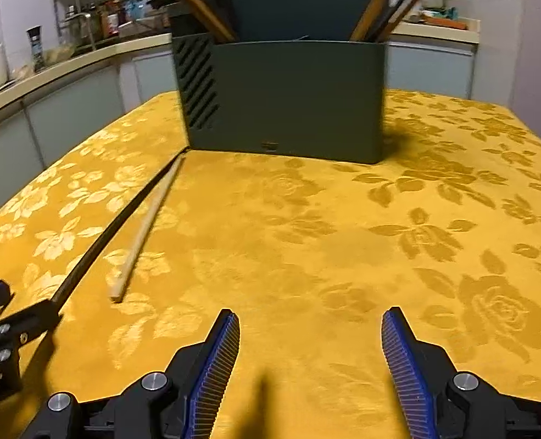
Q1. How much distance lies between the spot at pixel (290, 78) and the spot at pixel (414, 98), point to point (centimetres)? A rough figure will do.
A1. 30 centimetres

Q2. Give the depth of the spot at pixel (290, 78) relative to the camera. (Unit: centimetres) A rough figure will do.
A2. 28 centimetres

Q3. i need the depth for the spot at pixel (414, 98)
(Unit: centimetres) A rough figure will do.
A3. 48 centimetres

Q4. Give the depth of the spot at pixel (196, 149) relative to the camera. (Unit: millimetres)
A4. 366 millimetres

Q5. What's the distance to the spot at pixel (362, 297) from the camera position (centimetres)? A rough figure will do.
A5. 18 centimetres

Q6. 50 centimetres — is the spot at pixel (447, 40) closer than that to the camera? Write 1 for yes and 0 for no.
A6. 0

